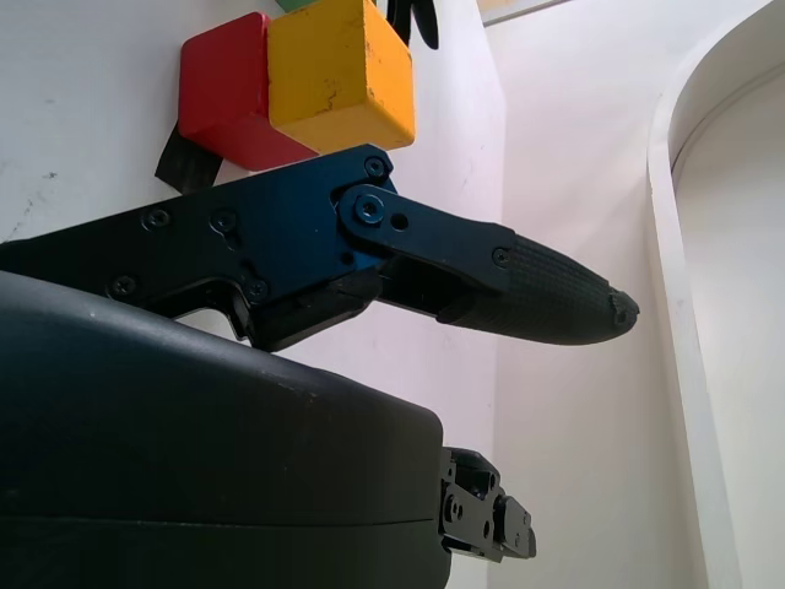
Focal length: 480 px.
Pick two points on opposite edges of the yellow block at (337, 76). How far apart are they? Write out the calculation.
True span ≈ 6.1 cm
Edge pixels: (270, 78), (411, 74)
Span in pixels = sqrt((411 - 270)^2 + (78 - 74)^2) = 141 px
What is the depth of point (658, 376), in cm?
64.3
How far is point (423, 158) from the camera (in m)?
0.482
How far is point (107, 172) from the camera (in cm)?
18.6
